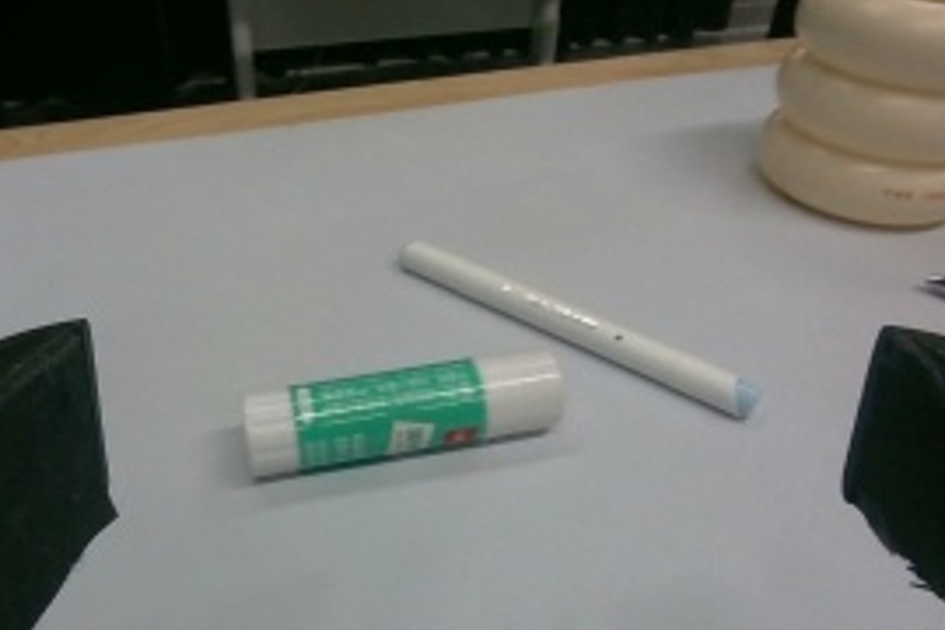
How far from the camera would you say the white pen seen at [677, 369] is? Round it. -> Approx. 26 cm.
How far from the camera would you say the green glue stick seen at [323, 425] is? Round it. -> Approx. 22 cm.
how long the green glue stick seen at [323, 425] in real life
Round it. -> Approx. 10 cm.
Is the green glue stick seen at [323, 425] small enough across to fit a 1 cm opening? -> No.
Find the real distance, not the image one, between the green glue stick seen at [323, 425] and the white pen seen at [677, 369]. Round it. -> Approx. 12 cm.
